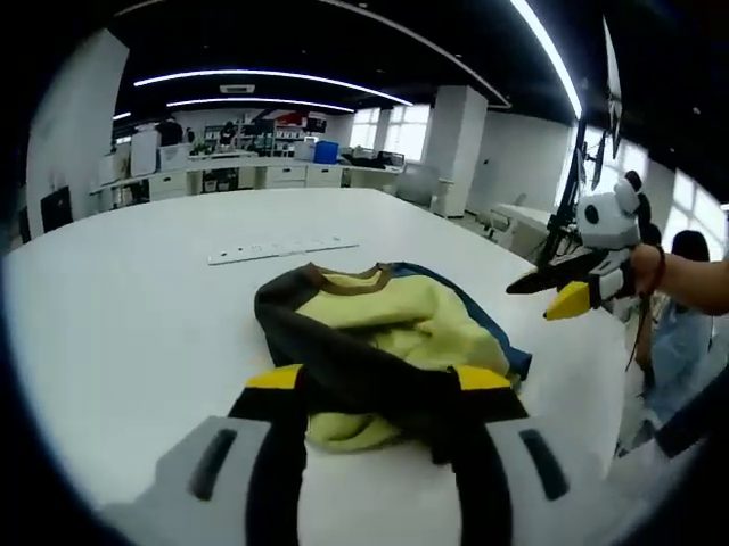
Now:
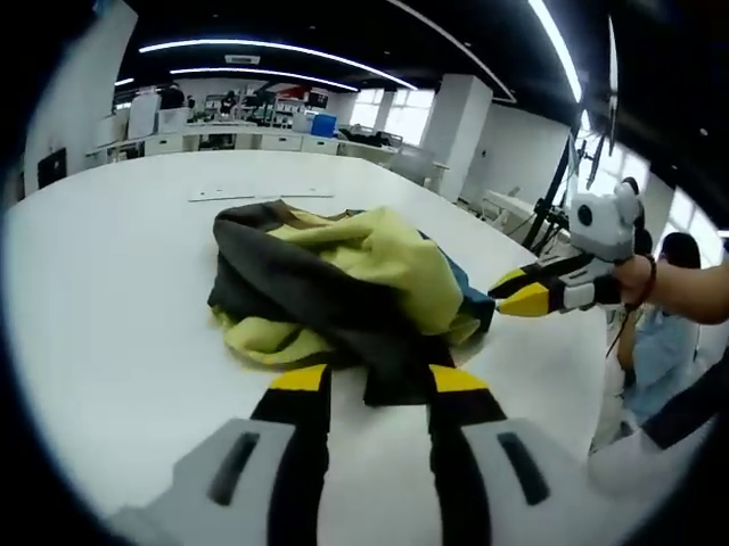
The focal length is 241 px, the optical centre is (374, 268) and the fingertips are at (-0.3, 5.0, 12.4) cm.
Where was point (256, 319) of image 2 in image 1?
[333, 414]
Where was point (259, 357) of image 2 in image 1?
[337, 445]
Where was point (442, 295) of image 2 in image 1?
[490, 361]
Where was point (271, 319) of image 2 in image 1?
[344, 412]
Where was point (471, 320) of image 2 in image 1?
[513, 376]
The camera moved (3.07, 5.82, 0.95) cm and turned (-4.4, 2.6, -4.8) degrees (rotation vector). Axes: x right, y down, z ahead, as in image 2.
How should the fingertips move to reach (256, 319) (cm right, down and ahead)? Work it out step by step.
In image 1: (333, 414)
Lens distortion: too large to triangulate
Depth ≈ 14.7 cm
Right of the camera ≈ -8.0 cm
Down from the camera ≈ 3.5 cm
Offset = (right, down, depth) − fingertips = (-8.0, 3.5, 14.7) − (-0.3, 5.0, 12.4) = (-7.7, -1.5, 2.3) cm
If I closed now, would that point be between the fingertips? no
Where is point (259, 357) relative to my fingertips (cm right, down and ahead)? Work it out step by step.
In image 1: (337, 445)
Lens distortion: too large to triangulate
Depth ≈ 13.5 cm
Right of the camera ≈ -7.5 cm
Down from the camera ≈ 5.8 cm
Offset = (right, down, depth) − fingertips = (-7.5, 5.8, 13.5) − (-0.3, 5.0, 12.4) = (-7.2, 0.8, 1.1) cm
If I closed now, would that point be between the fingertips? no
